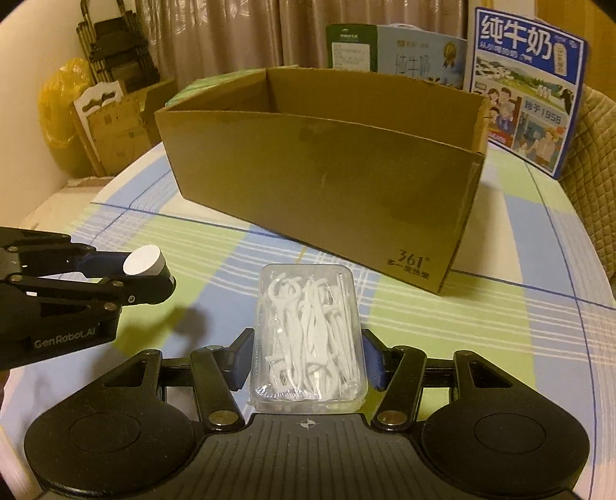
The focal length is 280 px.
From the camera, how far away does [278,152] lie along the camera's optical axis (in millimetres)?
213

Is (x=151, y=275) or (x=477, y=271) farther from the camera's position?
(x=477, y=271)

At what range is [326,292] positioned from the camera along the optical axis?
0.468 ft

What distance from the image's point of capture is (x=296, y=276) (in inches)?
5.90

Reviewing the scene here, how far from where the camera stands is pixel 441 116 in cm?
29.6

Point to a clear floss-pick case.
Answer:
(308, 339)

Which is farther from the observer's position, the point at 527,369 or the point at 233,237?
the point at 233,237

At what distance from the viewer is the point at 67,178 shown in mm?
1184

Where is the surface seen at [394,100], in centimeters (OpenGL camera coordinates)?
(11.3, 21.5, -31.7)

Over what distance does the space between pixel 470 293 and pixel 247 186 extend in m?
0.229

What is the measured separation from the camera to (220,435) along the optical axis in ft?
0.167

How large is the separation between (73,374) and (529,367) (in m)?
0.390

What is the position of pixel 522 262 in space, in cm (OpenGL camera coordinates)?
(22.8, 0.5, -24.2)

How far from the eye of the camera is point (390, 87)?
1.004 feet

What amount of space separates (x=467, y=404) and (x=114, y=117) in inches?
54.25

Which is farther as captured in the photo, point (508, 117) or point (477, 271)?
point (508, 117)

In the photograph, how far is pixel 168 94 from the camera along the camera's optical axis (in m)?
0.970

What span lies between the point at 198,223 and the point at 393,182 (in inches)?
9.15
